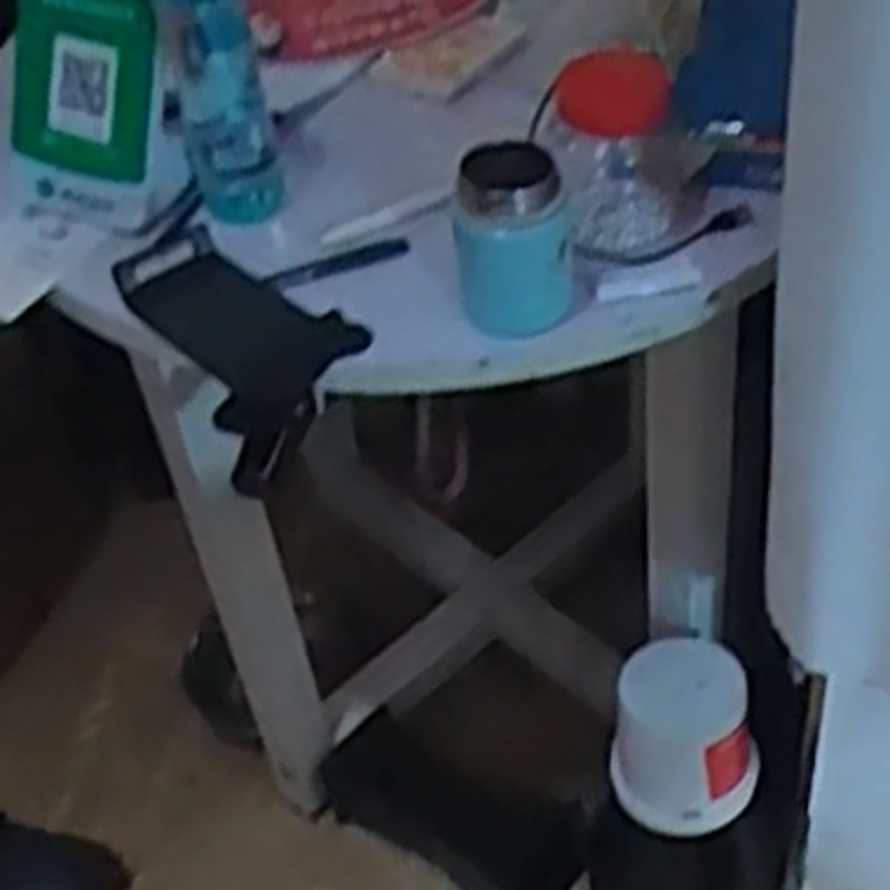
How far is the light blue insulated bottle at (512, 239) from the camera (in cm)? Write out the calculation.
Edges: (500, 140), (527, 336)
Real size ≈ 12.1 cm
Size in the image = sqrt((527 - 500)^2 + (336 - 140)^2) = 198 px
Focal length ≈ 1460 px
Distance = focal length * real size / size in the image = 1460 * 12.1 / 198 = 89.2 cm
